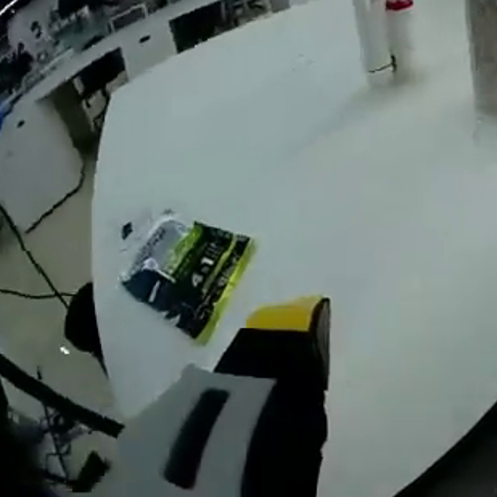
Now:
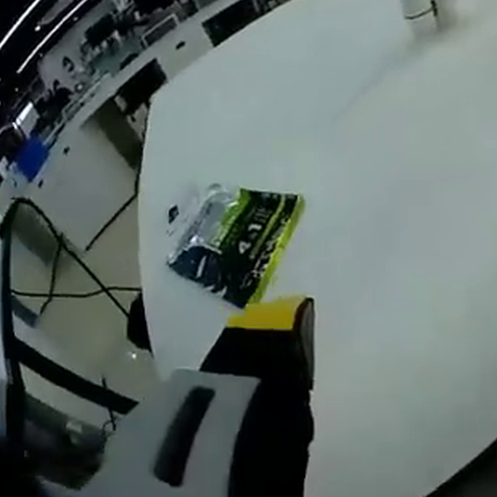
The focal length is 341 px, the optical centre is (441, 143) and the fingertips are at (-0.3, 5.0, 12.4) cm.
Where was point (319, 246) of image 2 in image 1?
[269, 288]
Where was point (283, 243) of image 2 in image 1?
[234, 282]
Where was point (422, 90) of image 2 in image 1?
[372, 147]
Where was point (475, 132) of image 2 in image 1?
[418, 197]
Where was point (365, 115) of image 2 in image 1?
[317, 163]
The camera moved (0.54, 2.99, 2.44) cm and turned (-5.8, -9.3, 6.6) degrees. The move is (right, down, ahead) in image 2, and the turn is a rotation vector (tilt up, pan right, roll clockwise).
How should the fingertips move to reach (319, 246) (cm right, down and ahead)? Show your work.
Same point in image 1: (269, 288)
Lens distortion: too large to triangulate
Estimated depth: about 24.4 cm
Right of the camera: about -9.5 cm
Down from the camera: about 8.0 cm
From the fingertips = (right, down, depth) - fingertips = (-9.5, 8.0, 24.4) - (-0.3, 5.0, 12.4) = (-9.2, 3.0, 12.0) cm
Is that point where the fingertips would close? no
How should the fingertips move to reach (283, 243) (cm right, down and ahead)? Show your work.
Same point in image 1: (234, 282)
Lens distortion: too large to triangulate
Estimated depth: about 25.2 cm
Right of the camera: about -13.1 cm
Down from the camera: about 8.3 cm
From the fingertips = (right, down, depth) - fingertips = (-13.1, 8.3, 25.2) - (-0.3, 5.0, 12.4) = (-12.8, 3.3, 12.8) cm
Is that point where the fingertips would close? no
